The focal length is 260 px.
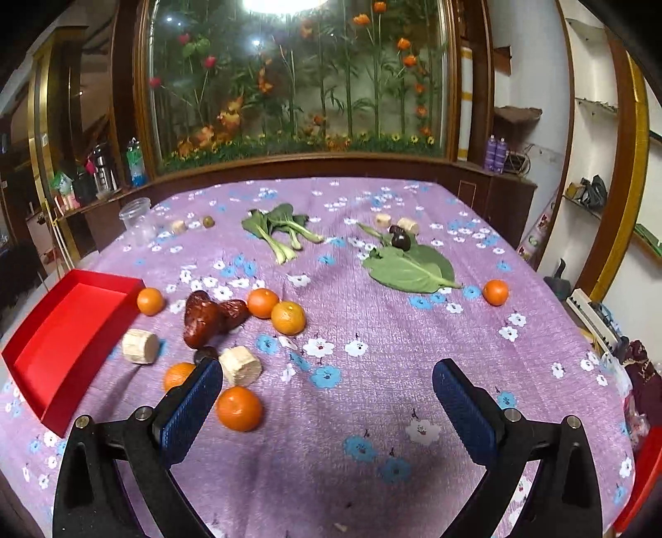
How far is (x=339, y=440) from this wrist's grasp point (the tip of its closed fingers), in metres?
0.080

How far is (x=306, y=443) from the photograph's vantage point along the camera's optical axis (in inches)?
6.15

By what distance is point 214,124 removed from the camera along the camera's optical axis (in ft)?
3.595

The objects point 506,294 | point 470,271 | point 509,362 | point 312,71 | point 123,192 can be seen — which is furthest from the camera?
point 123,192

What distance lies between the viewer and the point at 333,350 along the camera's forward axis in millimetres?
227

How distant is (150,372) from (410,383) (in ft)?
0.805

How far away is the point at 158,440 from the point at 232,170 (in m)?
1.418

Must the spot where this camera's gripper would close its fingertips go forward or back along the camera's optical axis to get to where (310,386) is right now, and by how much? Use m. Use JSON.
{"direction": "forward", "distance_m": 0.062}

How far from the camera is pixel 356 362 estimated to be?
0.216 meters

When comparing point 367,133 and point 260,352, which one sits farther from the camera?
point 367,133

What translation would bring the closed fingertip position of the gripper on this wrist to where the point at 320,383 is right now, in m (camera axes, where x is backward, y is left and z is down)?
(-0.071, 0.007, 0.044)

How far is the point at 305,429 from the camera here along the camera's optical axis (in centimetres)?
16.4

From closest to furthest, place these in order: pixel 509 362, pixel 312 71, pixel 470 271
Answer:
pixel 509 362
pixel 470 271
pixel 312 71

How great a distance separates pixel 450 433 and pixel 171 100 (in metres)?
1.765

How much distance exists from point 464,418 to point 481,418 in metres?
0.011

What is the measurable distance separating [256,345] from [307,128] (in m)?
1.323

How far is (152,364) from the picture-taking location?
20.5cm

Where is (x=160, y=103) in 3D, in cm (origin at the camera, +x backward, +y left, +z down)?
(-97.0, 99.5, -108.6)

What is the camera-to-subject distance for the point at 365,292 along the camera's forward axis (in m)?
0.290

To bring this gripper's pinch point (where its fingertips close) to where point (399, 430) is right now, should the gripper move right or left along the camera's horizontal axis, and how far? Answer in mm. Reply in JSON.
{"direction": "right", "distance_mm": 53}

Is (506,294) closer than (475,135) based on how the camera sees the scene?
Yes

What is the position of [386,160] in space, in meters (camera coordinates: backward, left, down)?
(-1.220, -0.317, -0.669)

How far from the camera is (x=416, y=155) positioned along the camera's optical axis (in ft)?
4.035

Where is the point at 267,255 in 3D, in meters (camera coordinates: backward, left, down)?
(-0.358, 0.086, -0.043)

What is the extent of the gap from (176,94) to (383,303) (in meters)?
1.610

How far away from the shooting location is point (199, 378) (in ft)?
0.270

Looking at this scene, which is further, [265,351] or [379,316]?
[379,316]
